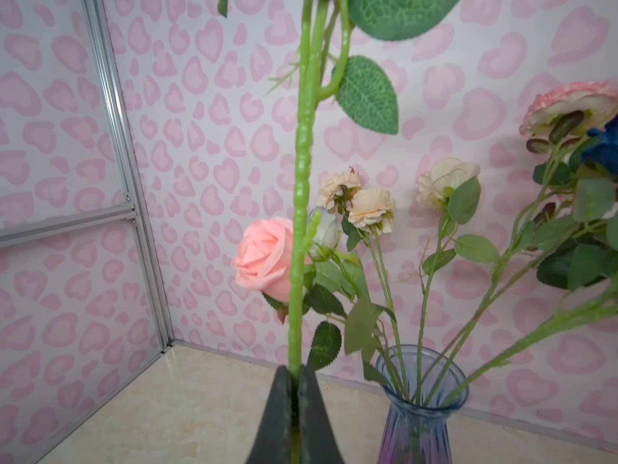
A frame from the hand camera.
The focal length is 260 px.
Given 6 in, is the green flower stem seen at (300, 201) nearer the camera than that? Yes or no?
yes
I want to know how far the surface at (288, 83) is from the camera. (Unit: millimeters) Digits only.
519
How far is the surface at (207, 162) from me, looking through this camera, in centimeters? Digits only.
61
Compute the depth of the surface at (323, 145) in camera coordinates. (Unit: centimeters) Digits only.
52
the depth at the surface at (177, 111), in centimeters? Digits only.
61
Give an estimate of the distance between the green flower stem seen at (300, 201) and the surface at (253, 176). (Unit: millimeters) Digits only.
536
